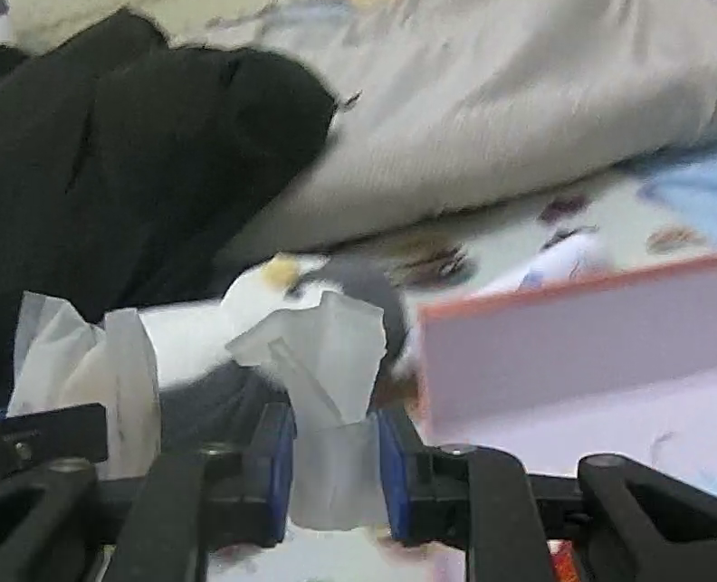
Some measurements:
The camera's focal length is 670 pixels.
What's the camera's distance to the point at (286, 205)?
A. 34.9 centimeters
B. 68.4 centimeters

B. 68.4 centimeters

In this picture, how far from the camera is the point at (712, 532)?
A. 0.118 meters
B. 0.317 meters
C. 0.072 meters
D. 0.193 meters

C. 0.072 meters

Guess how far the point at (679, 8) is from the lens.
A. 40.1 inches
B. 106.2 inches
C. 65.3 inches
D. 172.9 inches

A. 40.1 inches

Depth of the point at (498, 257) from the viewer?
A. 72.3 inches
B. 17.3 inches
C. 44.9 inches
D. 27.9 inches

D. 27.9 inches

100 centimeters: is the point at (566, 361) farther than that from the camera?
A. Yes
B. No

B. No

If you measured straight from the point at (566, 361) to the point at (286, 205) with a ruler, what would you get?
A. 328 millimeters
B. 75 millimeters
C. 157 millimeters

A. 328 millimeters

